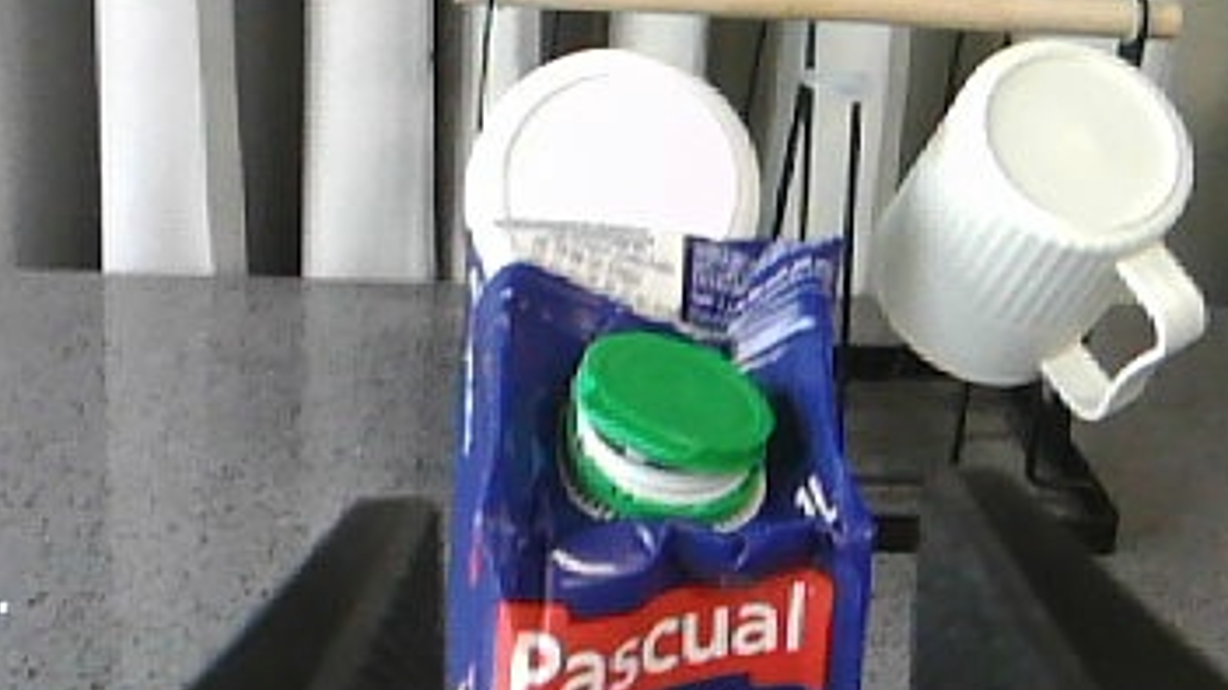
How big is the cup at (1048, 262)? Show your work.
Physical size: about 11.5 cm
Opposite edges: (976, 378), (1156, 91)
Size in pixels = sqrt((1156 - 976)^2 + (378 - 91)^2) = 339 px
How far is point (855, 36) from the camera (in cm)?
64.5
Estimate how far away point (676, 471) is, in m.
0.24
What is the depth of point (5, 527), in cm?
53.9
